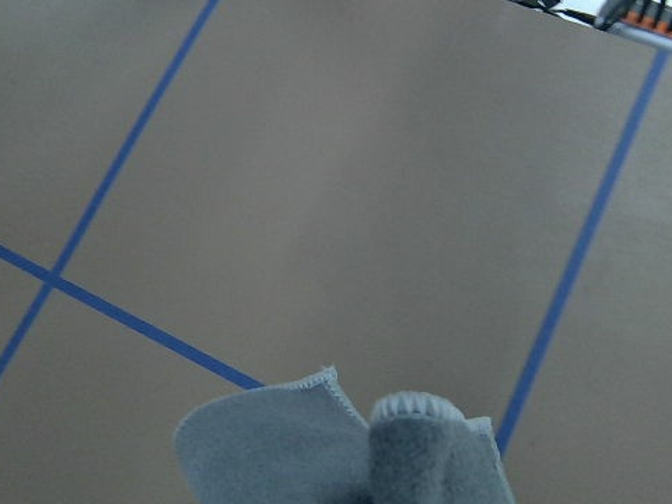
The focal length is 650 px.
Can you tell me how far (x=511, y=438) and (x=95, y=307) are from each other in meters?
0.353

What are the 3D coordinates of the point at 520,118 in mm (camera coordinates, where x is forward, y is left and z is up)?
(534, -154, 112)

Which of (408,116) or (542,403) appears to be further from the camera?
(408,116)

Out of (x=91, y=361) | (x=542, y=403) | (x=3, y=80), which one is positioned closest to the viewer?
(x=542, y=403)

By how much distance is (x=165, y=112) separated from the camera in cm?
58.5

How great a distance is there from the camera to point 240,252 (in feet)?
1.789

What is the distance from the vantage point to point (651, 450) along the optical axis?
46.8 centimetres

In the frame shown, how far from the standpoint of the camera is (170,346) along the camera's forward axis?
536mm

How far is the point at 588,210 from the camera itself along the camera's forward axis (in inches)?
20.08

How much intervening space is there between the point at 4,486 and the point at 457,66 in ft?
1.673

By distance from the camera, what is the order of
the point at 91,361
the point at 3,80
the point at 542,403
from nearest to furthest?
the point at 542,403, the point at 91,361, the point at 3,80

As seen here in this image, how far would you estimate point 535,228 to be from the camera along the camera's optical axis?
1.684 ft

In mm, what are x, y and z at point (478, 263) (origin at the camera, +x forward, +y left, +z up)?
(514, -113, -9)

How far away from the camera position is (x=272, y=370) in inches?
20.46

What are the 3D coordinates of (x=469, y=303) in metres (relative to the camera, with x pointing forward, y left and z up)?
(0.509, -0.105, -0.040)

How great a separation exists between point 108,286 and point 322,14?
1.009ft

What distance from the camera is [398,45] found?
565 millimetres

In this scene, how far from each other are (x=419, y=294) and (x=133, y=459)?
26.1cm

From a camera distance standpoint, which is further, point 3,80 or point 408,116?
point 3,80

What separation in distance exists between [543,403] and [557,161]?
0.192 metres

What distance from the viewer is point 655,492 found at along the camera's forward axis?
46.1 centimetres

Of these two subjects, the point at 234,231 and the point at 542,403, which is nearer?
the point at 542,403

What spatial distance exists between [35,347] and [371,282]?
29.0cm
